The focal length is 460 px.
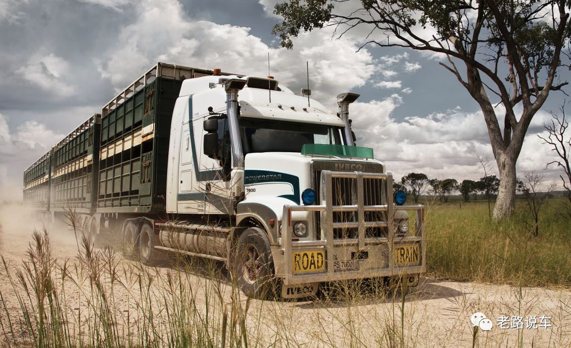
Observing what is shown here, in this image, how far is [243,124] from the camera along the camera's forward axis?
711cm

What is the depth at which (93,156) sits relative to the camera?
14414 mm

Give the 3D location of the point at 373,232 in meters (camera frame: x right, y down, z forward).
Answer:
(1.24, 0.82, 6.48)

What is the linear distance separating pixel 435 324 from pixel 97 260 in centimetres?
353

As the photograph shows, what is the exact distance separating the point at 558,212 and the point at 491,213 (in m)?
2.19

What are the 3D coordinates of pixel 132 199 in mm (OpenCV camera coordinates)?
(-3490, 591, 10492)

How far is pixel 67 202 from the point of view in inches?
701

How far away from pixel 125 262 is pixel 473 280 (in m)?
6.05

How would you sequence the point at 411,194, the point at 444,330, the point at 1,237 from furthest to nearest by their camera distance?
the point at 1,237 > the point at 411,194 > the point at 444,330

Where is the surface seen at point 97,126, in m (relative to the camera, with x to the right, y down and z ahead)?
(-6.02, -1.51, 14.71)

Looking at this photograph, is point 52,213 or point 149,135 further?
point 52,213

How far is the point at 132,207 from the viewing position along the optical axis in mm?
10414

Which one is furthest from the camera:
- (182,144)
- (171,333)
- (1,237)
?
(1,237)

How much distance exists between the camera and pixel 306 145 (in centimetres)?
638

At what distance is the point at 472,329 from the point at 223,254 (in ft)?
12.7

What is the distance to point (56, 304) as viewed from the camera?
3160mm

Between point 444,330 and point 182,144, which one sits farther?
point 182,144

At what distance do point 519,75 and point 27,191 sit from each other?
31.9 m

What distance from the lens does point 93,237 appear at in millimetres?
13562

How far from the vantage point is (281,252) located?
5.76 m

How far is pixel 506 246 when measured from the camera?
723 centimetres

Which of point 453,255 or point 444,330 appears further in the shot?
point 453,255

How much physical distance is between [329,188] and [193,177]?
3.06m
